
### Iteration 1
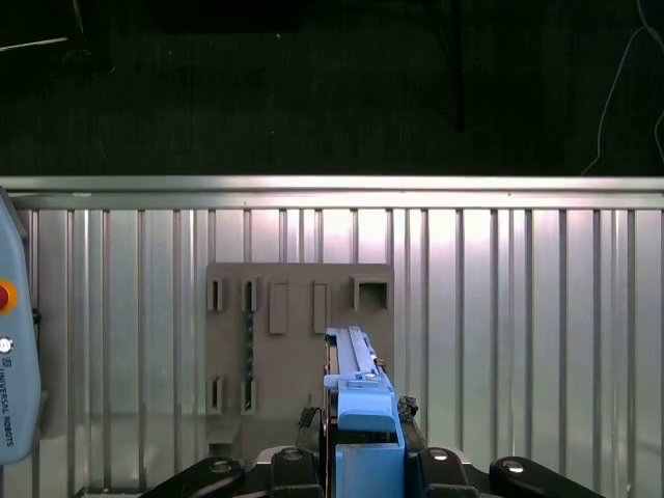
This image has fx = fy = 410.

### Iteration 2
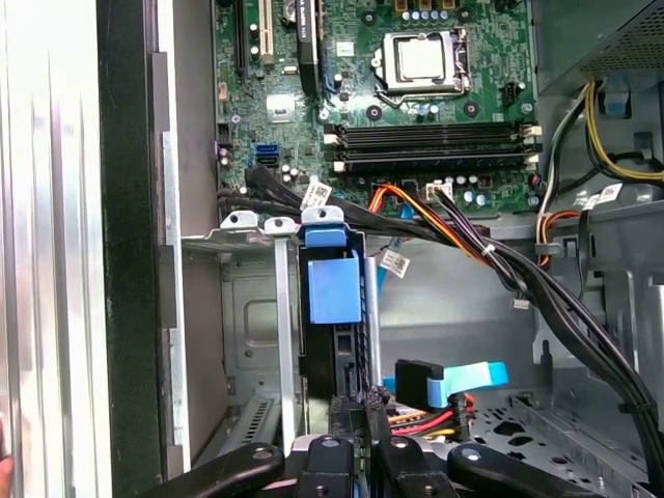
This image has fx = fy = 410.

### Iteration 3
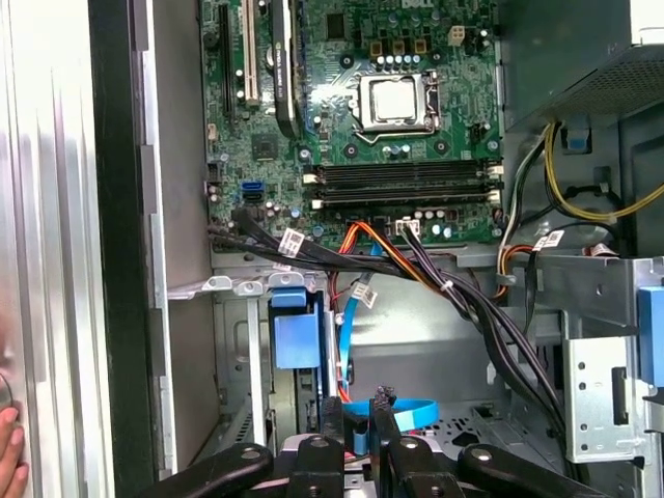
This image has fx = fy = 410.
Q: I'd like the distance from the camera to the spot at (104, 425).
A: 36.3 cm
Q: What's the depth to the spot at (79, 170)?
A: 35.8 cm
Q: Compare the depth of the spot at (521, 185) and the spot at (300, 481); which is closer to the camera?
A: the spot at (300, 481)
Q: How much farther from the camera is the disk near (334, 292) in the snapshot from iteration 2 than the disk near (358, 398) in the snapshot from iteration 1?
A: 3.5 cm
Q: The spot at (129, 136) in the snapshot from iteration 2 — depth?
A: 15.2 cm
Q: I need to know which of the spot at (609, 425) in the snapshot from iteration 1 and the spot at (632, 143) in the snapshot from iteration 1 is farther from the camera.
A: the spot at (632, 143) in the snapshot from iteration 1
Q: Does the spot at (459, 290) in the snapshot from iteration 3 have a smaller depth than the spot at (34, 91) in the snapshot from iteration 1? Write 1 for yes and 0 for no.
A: 1
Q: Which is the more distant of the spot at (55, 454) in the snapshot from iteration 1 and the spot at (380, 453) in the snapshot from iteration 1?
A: the spot at (55, 454) in the snapshot from iteration 1
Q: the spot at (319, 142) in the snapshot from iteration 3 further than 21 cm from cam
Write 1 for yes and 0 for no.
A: 1
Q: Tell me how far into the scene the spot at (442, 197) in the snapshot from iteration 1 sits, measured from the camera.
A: 45.8 cm
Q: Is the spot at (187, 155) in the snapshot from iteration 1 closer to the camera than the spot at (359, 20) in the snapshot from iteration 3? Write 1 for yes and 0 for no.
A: 0
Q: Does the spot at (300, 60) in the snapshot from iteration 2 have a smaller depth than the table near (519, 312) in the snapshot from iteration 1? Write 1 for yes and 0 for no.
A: 1
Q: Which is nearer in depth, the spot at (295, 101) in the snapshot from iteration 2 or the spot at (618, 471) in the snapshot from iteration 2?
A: the spot at (618, 471) in the snapshot from iteration 2
